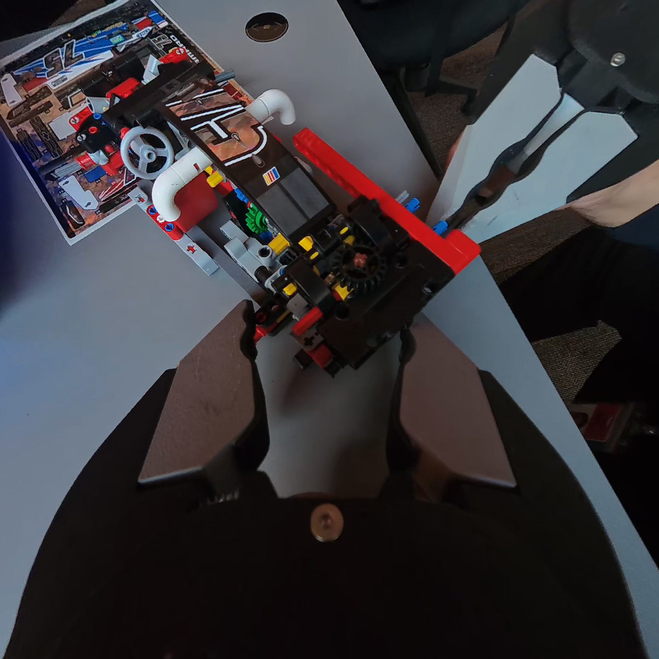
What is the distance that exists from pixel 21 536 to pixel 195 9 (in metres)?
0.388

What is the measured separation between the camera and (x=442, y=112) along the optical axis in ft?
3.509

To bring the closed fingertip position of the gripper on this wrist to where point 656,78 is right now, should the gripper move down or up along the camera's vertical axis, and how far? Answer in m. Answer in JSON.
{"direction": "up", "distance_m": 0.096}

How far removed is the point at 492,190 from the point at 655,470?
325mm

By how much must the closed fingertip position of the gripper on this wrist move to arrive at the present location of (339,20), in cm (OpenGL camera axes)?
(0.8, 23.5, -7.1)

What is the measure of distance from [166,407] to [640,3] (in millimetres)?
250

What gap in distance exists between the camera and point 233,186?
0.431 feet

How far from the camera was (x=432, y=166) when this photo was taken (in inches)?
35.76

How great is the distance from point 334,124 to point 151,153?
12.5cm

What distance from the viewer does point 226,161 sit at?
0.105m

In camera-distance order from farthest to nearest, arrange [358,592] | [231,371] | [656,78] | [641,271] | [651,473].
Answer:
[641,271] > [651,473] > [656,78] > [231,371] > [358,592]

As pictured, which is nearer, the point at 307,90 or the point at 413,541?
the point at 413,541

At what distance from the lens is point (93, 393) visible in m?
0.152

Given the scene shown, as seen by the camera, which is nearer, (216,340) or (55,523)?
(55,523)

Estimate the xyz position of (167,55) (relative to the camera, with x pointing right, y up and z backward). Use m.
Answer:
(-0.122, 0.206, -0.208)

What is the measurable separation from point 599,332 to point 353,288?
109.2 centimetres

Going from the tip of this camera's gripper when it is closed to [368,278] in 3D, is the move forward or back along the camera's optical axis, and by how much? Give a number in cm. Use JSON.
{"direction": "back", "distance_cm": 4.6}

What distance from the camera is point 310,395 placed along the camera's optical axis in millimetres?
147

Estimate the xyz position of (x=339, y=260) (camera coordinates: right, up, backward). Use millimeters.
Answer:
(4, 27, -108)

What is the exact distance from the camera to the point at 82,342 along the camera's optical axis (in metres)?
0.160

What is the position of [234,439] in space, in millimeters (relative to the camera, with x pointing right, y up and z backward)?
(-23, -27, -68)

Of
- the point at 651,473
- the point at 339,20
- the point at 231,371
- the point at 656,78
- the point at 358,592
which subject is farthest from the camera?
the point at 651,473

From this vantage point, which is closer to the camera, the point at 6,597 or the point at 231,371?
the point at 231,371

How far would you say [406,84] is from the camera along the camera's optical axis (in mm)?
821

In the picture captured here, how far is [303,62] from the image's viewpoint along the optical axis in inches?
8.37

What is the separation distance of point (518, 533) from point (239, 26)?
1.158ft

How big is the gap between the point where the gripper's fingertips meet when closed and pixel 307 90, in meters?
0.172
